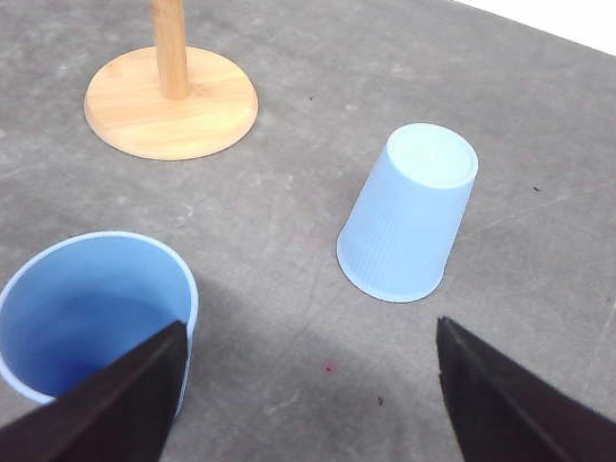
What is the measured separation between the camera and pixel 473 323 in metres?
0.362

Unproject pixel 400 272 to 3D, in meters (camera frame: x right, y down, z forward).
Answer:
(0.062, 0.028, 0.343)

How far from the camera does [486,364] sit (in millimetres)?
100

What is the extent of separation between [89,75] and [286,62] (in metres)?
0.190

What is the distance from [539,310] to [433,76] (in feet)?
0.922

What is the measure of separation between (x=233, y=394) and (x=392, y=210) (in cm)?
14.7

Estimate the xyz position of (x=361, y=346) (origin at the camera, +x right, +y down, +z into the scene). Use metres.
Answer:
(0.035, 0.076, 0.341)

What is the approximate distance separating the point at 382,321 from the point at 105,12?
0.438 m

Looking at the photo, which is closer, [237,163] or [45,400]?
[45,400]

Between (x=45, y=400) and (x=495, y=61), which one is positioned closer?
(x=45, y=400)

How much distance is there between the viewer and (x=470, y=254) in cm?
40.0

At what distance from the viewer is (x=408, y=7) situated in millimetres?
625

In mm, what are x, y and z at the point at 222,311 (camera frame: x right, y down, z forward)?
(-58, 54, 345)

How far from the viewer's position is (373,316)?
35.6 cm

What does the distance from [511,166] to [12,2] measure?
53.1 cm

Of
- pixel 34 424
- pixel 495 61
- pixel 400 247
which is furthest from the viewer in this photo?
pixel 495 61

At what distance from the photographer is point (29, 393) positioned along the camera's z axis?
197mm

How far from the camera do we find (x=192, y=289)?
0.233 meters

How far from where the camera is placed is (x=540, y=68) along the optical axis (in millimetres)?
574

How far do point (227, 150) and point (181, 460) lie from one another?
24.6 cm

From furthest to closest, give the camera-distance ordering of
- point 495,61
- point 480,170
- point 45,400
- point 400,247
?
point 495,61, point 480,170, point 400,247, point 45,400

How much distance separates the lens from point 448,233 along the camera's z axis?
32.8 centimetres

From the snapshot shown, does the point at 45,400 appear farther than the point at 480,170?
No
